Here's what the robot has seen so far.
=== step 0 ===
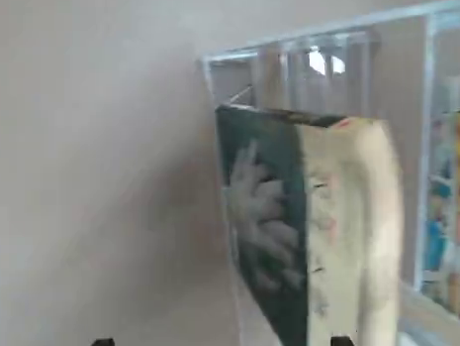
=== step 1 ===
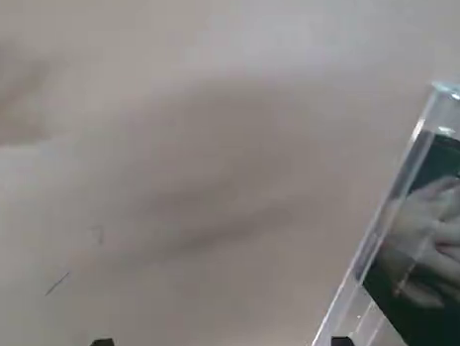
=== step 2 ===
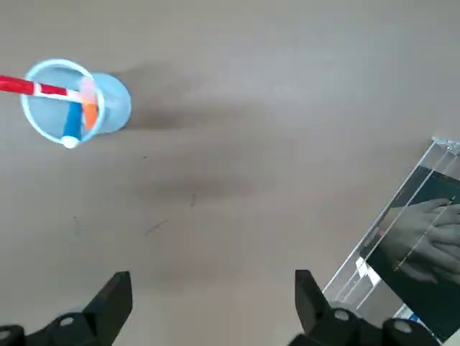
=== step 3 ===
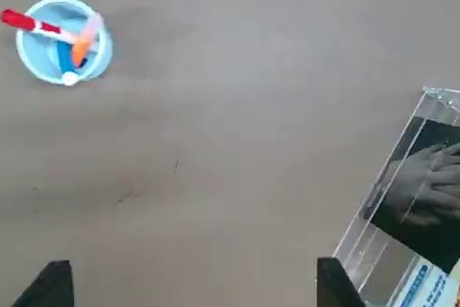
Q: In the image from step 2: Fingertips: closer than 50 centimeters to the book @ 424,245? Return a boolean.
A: True
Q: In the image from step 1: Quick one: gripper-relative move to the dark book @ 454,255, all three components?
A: Right 16.7 centimeters / up 0.2 centimeters / forward 13.8 centimeters.
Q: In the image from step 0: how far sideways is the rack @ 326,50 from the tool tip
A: Right 7.6 centimeters.
